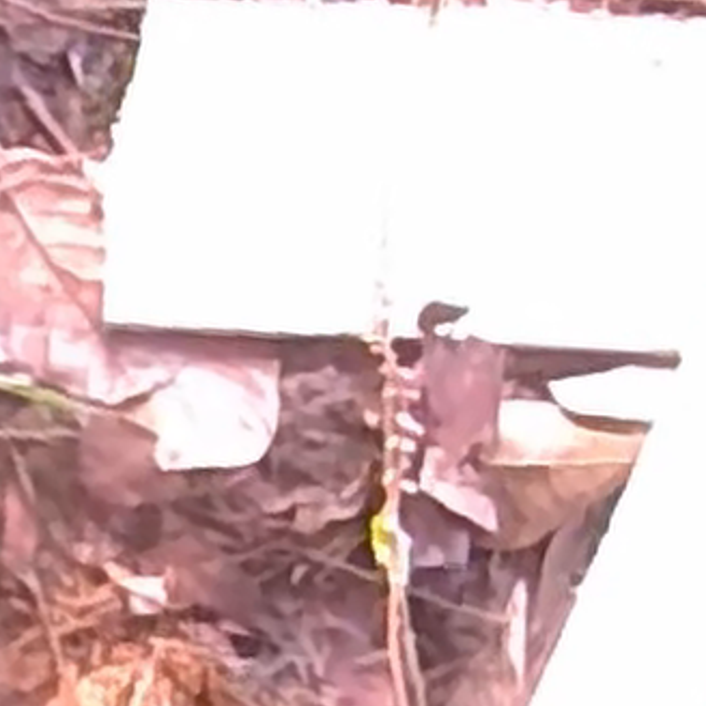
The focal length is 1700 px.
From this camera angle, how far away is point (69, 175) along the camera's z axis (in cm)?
57.6

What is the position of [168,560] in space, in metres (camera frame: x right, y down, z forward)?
(-0.056, 0.063, 0.512)

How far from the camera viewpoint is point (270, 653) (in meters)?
0.503

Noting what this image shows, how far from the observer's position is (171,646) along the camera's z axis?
50.1 centimetres

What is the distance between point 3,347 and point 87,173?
6.9 centimetres

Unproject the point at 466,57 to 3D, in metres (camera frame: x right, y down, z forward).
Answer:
(0.039, -0.102, 0.591)

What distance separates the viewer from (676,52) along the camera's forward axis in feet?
1.910

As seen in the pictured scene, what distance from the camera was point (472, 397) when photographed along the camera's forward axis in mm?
523

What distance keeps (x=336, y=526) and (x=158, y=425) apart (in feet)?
0.212

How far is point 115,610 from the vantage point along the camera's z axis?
0.509 meters

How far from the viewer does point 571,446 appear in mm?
519

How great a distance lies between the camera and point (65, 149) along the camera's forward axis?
588 mm

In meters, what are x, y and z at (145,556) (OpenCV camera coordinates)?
(-0.063, 0.062, 0.513)

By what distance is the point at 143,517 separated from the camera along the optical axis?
1.691ft
